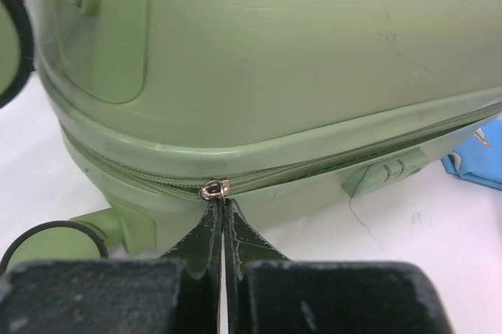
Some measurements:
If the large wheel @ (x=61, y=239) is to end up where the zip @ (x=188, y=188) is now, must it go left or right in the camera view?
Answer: right
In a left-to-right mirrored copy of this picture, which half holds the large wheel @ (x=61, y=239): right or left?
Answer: right
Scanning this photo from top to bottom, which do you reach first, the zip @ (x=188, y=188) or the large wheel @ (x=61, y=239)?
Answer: the zip
